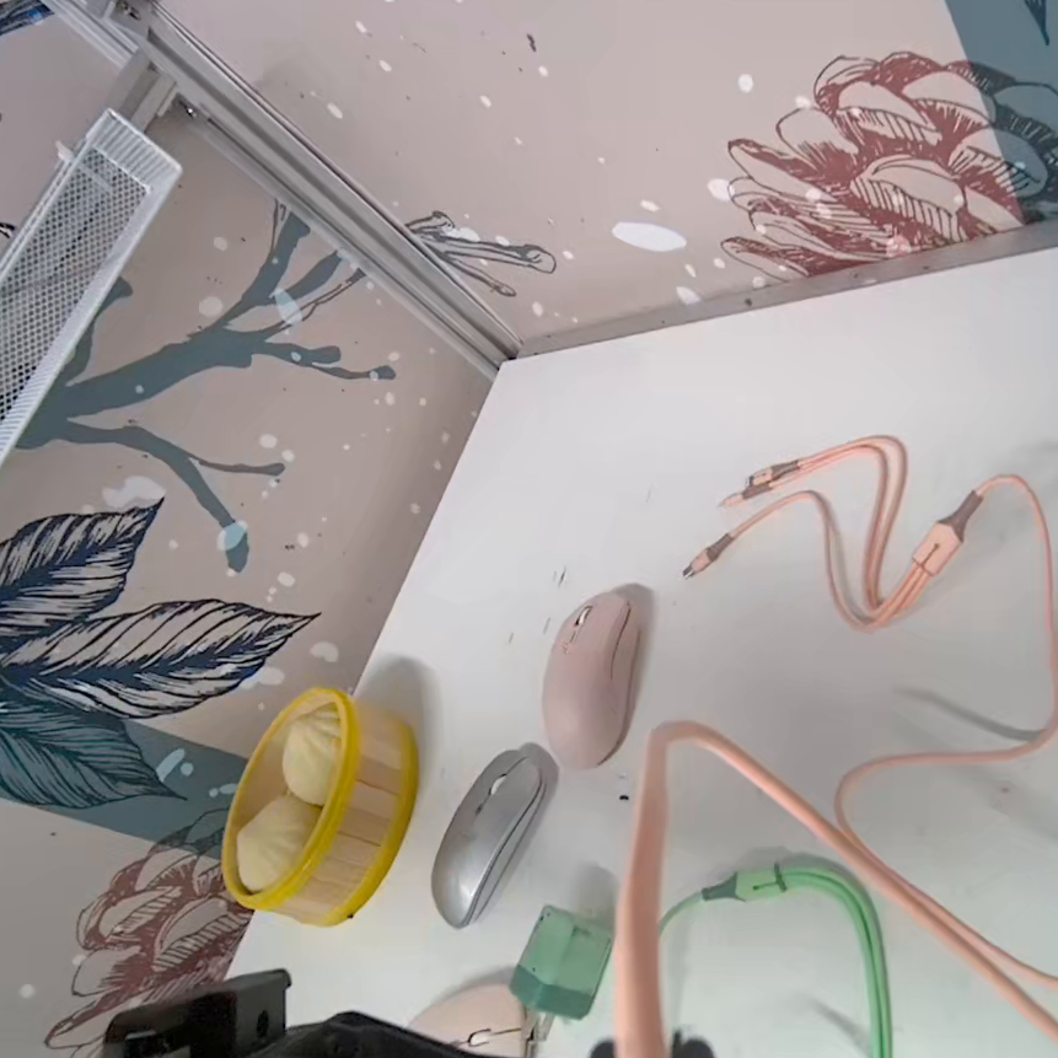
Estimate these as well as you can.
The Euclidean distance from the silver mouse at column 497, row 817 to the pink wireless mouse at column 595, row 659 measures 11.7cm.
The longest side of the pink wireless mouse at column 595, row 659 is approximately 10.6cm.
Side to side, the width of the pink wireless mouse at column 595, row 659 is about 5.7cm.
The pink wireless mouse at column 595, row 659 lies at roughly 52.2cm from the camera.
